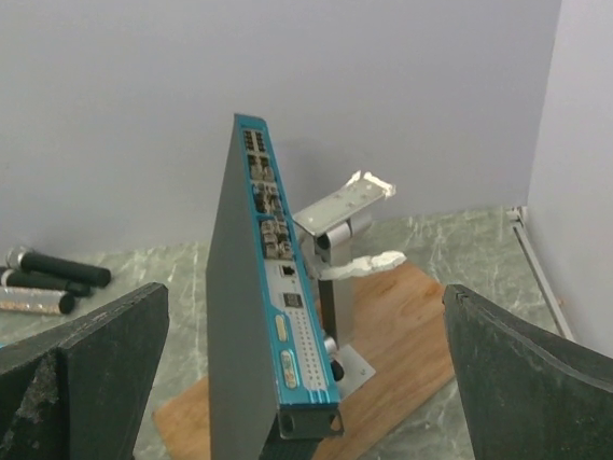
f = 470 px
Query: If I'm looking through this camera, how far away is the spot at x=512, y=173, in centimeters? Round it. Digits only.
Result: 78
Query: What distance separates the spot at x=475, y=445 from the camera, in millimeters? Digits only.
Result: 116
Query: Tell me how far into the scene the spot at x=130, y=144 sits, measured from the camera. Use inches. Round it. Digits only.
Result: 30
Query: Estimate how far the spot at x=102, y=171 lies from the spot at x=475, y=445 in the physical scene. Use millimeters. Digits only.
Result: 805
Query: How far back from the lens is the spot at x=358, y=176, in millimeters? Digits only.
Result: 515
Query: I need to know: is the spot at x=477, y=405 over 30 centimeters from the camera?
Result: no
